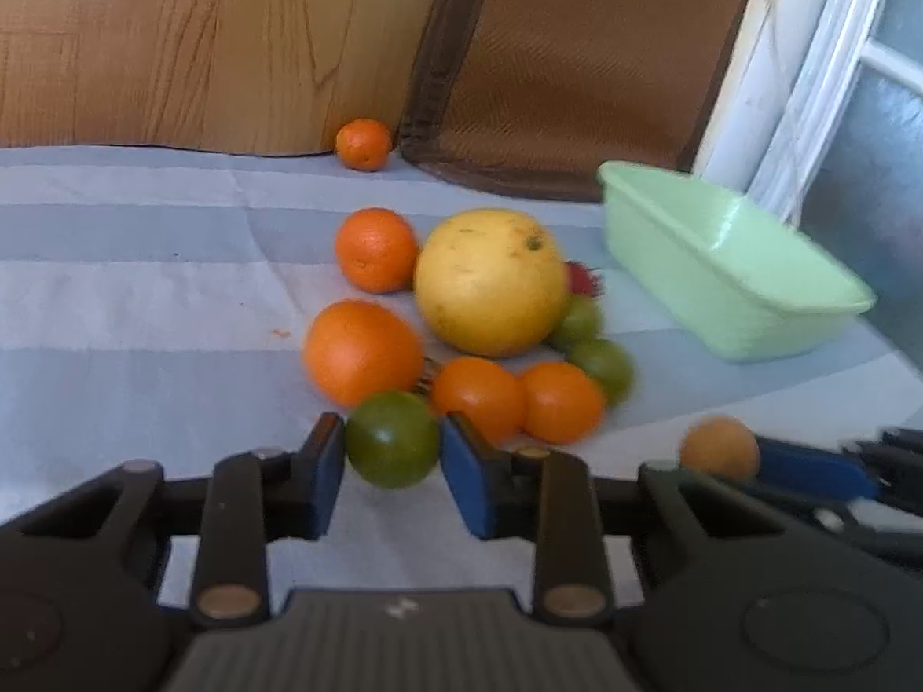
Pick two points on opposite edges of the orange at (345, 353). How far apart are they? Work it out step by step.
Real size ≈ 3.9 cm
Opposite edges: (304, 366), (416, 332)
Size in the image = √((416 − 304)² + (366 − 332)²) = 117 px
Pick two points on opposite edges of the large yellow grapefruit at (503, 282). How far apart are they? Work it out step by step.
Real size ≈ 6.3 cm
Opposite edges: (414, 282), (568, 282)
Size in the image = 568 − 414 = 154 px
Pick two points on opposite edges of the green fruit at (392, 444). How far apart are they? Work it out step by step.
Real size ≈ 2.5 cm
Opposite edges: (392, 390), (392, 488)
Size in the image = 488 − 390 = 98 px
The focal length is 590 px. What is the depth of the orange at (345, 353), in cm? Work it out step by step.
Distance from the camera = focal length × real size ÷ size in the image = 590 × 3.9 ÷ 117 = 19.7 cm
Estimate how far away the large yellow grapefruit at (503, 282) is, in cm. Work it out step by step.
Distance from the camera = focal length × real size ÷ size in the image = 590 × 6.3 ÷ 154 = 24.1 cm
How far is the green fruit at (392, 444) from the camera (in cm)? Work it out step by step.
Distance from the camera = focal length × real size ÷ size in the image = 590 × 2.5 ÷ 98 = 15.1 cm
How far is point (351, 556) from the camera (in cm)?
15.3
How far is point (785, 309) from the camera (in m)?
0.254
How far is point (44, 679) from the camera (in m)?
0.042
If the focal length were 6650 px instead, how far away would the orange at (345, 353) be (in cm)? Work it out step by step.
Distance from the camera = focal length × real size ÷ size in the image = 6650 × 3.9 ÷ 117 = 221.7 cm
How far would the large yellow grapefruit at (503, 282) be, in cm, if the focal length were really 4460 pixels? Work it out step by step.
Distance from the camera = focal length × real size ÷ size in the image = 4460 × 6.3 ÷ 154 = 182.5 cm
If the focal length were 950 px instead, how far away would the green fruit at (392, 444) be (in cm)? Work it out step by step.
Distance from the camera = focal length × real size ÷ size in the image = 950 × 2.5 ÷ 98 = 24.2 cm
